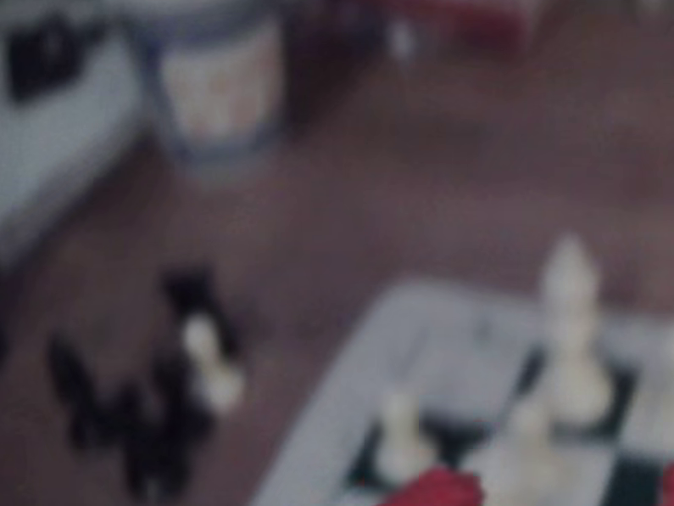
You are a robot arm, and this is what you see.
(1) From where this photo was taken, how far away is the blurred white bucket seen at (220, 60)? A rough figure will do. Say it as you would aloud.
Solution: forty-one centimetres
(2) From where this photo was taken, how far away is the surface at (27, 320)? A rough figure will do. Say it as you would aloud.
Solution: thirty-nine centimetres
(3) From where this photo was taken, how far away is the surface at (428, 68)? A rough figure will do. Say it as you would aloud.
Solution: fifty centimetres
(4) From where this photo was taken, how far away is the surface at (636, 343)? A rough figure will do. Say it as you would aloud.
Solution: thirty-three centimetres
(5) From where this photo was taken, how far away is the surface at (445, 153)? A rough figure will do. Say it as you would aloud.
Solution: forty-four centimetres
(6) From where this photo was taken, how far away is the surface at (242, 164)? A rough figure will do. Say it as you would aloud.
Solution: forty-five centimetres
